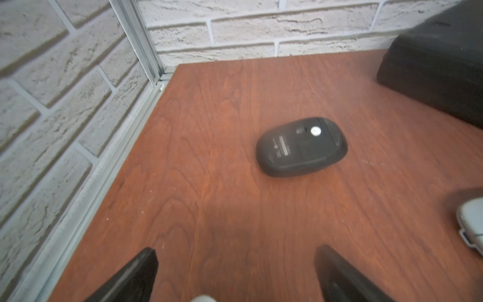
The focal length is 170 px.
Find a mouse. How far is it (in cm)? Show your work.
Pixel: (300, 147)
Endpoints: (256, 159), (343, 135)
Size in pixels = √((343 - 256)² + (159 - 135)²) = 90 px
True size ≈ 9.6 cm
Depth = focal length · true size / size in pixels = 170 · 9.6 / 90 = 18.1 cm
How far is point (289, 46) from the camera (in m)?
0.376
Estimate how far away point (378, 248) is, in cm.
14.8
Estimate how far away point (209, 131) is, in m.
0.260
